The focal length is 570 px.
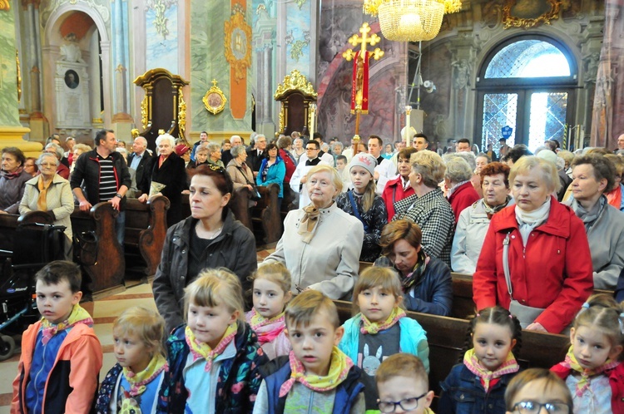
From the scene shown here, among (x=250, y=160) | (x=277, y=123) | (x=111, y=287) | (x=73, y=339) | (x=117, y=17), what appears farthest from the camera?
(x=277, y=123)

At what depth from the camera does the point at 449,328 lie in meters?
2.76

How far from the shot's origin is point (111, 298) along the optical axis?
19.5ft

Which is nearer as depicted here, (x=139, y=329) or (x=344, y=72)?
(x=139, y=329)

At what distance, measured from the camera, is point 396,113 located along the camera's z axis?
15.8 m

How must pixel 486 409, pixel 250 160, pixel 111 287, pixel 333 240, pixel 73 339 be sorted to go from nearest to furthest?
pixel 486 409
pixel 73 339
pixel 333 240
pixel 111 287
pixel 250 160

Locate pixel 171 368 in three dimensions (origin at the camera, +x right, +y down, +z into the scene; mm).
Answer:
(-577, 666, 2348)

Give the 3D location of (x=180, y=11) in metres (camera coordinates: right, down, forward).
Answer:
(-2.45, -3.66, 10.65)

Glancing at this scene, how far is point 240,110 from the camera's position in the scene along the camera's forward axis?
456 inches

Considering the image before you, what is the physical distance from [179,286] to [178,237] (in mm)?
253

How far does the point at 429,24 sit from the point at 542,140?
25.4 ft

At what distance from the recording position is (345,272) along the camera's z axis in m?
3.16

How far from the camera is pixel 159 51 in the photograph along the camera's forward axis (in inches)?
431

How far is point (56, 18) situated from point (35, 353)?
15163 mm

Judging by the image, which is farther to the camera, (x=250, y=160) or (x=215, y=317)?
(x=250, y=160)

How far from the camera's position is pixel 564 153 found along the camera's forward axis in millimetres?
7055

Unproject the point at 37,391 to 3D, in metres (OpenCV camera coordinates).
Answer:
(-1.31, 0.89, 2.73)

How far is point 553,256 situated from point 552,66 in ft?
53.3

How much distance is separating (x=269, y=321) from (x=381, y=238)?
83cm

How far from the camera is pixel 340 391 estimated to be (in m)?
2.11

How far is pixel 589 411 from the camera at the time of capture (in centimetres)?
216

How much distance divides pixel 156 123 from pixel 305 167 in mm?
4877

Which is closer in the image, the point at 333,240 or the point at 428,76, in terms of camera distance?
the point at 333,240
